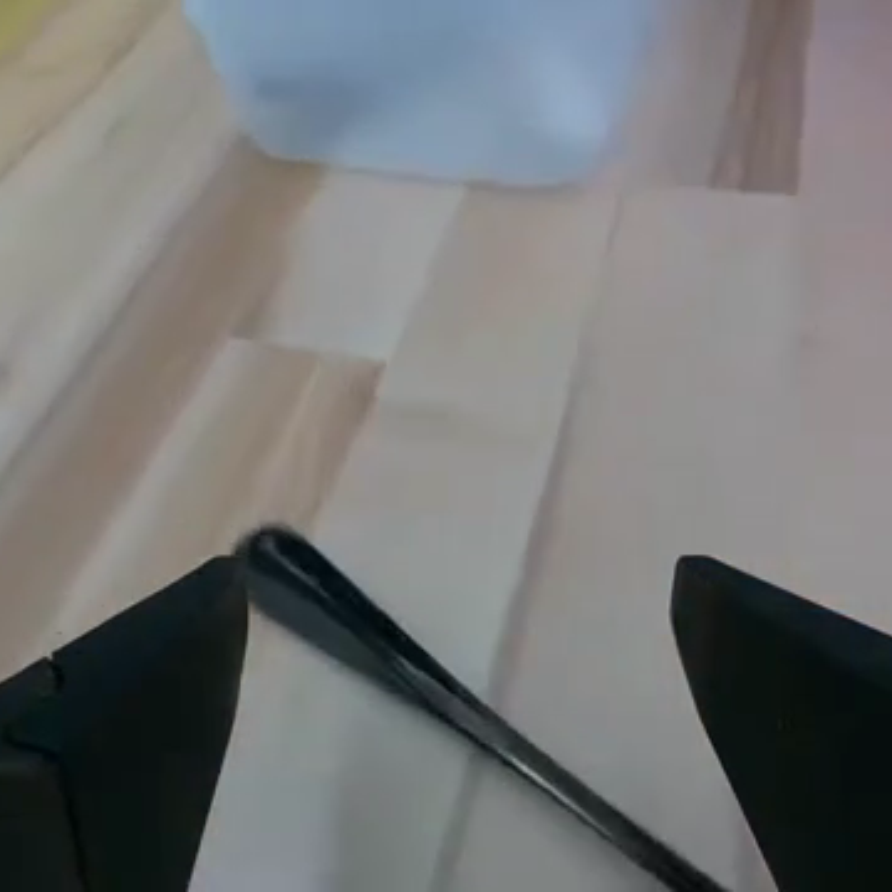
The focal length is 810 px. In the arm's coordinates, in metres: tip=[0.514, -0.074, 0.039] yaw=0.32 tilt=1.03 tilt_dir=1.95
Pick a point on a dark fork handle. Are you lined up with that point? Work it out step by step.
Dark fork handle: at (405, 670)
Spot straight below the gripper: (471, 702)
Gap right in the picture ≈ -0.012 m
Gap up in the picture ≈ 0.006 m
Picture right, in the arm's axes = (cos(yaw), sin(yaw)) = (cos(0.32), sin(0.32)) = (0.949, 0.315)
Picture up, in the arm's axes = (-sin(yaw), cos(yaw)) = (-0.315, 0.949)
Move = gap right × picture right + gap up × picture up = -0.012 × (0.949, 0.315) + 0.006 × (-0.315, 0.949) = (-0.013, 0.002) m
New position = tip + move = (0.514, -0.074) + (-0.013, 0.002) = (0.501, -0.072) m
Length of the move = √((-0.013)² + 0.002²) = 0.013 m
Lined up (within 0.02 m)? 0.013 < 0.02, so yes
